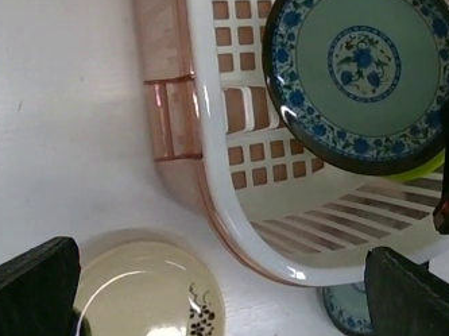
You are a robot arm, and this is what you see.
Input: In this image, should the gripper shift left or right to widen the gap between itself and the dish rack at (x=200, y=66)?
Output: right
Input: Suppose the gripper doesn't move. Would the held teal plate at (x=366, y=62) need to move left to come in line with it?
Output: yes
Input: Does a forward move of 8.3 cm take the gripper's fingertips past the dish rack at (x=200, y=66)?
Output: no
